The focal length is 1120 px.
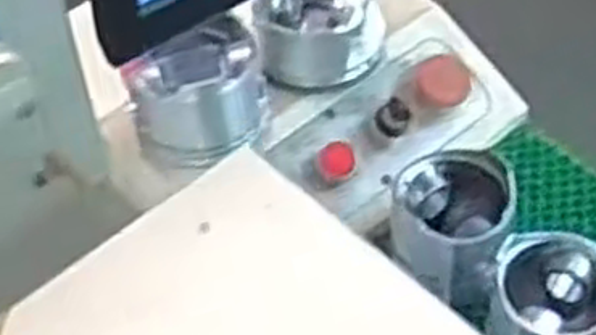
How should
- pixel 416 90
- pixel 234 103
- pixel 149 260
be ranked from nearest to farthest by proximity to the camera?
1. pixel 149 260
2. pixel 234 103
3. pixel 416 90

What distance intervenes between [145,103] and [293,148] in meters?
0.119

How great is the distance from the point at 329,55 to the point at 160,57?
0.115 metres

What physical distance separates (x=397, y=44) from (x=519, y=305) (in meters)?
0.233

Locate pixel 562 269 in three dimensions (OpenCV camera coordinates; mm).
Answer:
(162, 63, 685)

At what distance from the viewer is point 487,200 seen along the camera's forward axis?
28.93 inches

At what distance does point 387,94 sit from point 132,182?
18.8 centimetres

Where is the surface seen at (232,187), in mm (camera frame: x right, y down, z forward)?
(-14, 4, 245)

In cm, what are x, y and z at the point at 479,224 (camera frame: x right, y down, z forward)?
(11.3, 3.6, 69.8)

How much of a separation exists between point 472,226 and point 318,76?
0.161 m

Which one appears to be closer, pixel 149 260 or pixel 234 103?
pixel 149 260

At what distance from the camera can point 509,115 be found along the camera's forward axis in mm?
824

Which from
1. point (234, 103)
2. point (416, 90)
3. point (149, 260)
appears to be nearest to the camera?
point (149, 260)

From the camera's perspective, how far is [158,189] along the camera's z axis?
0.755 metres

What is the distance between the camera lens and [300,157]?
775 mm

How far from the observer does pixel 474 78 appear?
2.706 ft

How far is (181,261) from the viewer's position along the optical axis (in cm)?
23.7

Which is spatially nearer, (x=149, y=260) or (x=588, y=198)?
(x=149, y=260)

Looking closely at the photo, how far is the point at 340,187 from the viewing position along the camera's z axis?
78.6cm

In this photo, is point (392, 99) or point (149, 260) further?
point (392, 99)

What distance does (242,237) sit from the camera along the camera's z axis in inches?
9.41

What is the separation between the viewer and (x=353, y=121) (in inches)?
30.79

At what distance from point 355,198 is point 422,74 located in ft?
0.332
